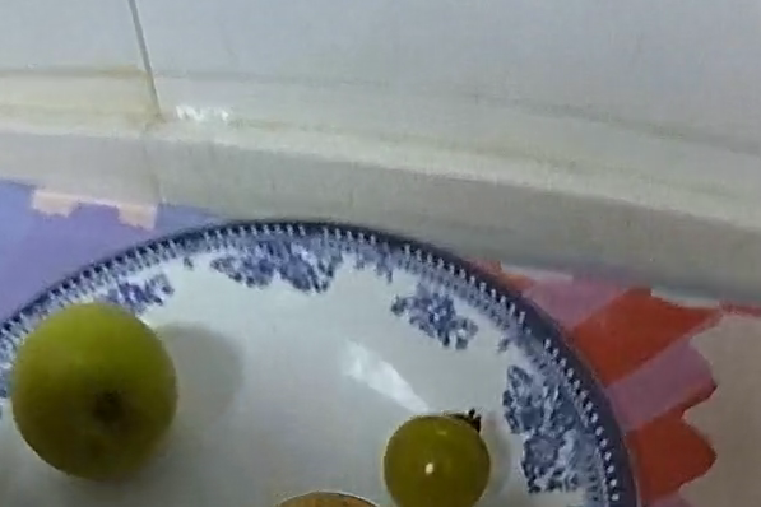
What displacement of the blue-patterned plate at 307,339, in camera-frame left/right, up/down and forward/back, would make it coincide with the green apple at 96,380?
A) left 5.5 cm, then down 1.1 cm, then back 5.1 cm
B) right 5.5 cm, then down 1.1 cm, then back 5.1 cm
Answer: A
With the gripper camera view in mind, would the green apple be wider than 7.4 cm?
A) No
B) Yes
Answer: A
